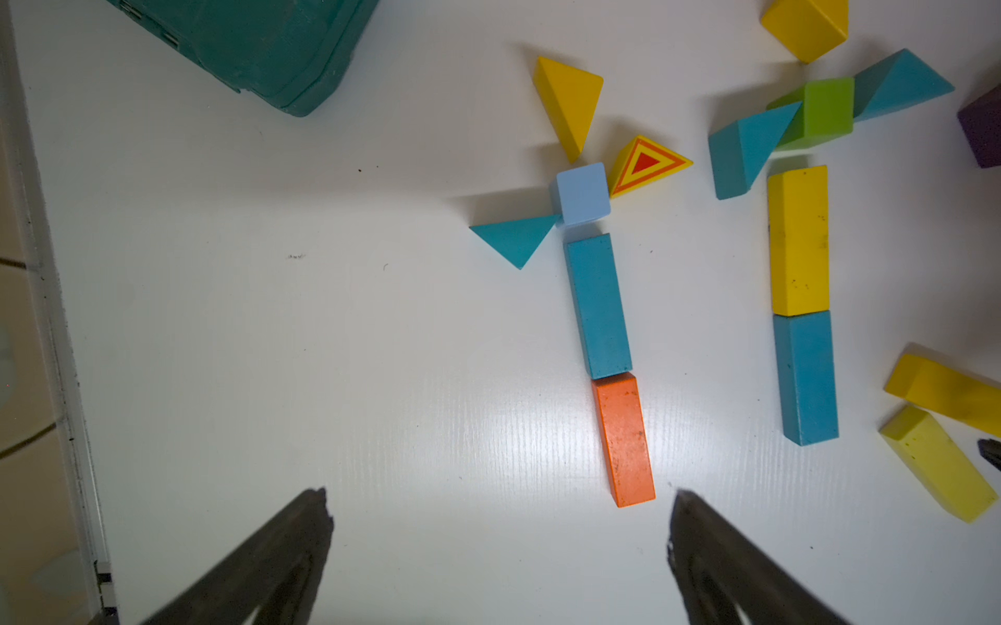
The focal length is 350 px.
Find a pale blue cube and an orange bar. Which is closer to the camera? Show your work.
Pale blue cube: pixel (582, 191), depth ≈ 21.2 cm
Orange bar: pixel (622, 439), depth ≈ 24.8 cm
Comparison: 21.2 < 24.8
Closer: pale blue cube
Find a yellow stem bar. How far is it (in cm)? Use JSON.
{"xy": [798, 240], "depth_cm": 23.4}
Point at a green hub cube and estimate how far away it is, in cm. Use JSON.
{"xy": [823, 112], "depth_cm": 20.8}
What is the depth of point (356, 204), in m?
0.239
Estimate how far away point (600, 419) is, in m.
0.252
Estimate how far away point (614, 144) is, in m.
0.237
